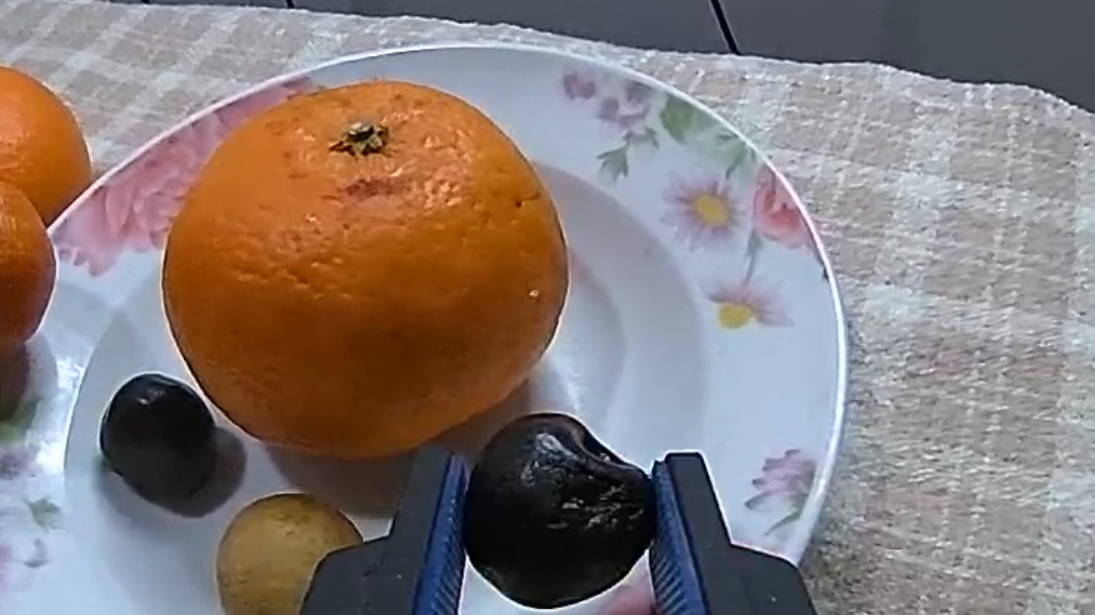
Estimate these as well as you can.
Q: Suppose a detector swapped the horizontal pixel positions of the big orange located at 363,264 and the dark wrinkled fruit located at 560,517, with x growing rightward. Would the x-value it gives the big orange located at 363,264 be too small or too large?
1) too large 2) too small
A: 1)
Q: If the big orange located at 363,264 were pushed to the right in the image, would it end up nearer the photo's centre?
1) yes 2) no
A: 1)
